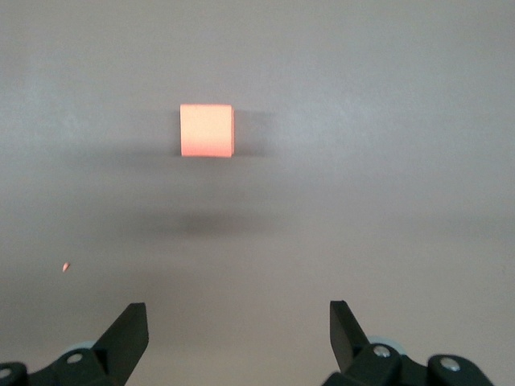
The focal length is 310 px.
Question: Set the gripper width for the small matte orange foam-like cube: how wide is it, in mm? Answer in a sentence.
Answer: To fit around the small matte orange foam-like cube, the fingers should spread 61 millimetres.

